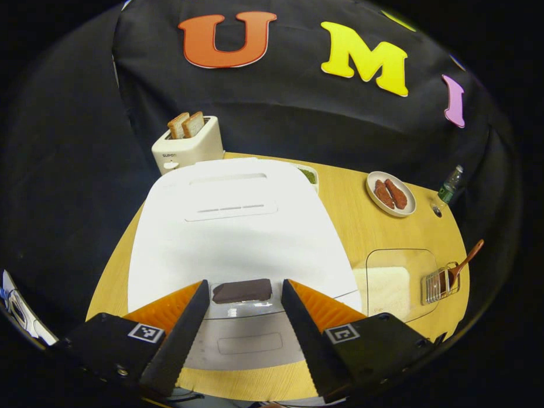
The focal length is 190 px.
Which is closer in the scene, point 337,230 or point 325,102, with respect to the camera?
point 337,230

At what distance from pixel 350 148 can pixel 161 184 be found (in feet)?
2.070

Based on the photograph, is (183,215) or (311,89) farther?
(311,89)

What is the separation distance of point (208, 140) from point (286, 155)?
33.9 centimetres

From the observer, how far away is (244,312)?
130mm

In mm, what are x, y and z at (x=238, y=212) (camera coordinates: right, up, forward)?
(-37, -11, 204)

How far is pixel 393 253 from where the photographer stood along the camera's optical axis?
37.4 cm

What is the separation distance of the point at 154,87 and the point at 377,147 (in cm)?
83.6

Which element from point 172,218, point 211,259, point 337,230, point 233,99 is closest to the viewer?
point 211,259

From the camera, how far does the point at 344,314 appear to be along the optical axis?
90mm

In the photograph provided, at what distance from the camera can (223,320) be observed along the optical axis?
12.2 cm

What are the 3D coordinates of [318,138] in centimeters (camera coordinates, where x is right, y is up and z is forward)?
(16.9, 26.0, 60.6)

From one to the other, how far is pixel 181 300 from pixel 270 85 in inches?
24.29

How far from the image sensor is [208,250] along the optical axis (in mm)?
169

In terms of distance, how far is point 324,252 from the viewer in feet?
0.577

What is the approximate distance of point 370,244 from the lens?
0.394m

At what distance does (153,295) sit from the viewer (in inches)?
4.91

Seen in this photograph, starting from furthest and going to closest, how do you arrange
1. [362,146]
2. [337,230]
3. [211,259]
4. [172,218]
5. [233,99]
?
[362,146] > [233,99] > [337,230] > [172,218] > [211,259]

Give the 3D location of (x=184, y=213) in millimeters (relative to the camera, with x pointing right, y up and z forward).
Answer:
(-98, -12, 193)

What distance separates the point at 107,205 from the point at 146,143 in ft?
1.059

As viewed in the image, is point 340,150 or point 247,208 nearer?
point 247,208

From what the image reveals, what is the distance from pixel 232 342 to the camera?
0.111 metres

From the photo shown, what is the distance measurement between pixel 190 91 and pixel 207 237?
1.861 feet
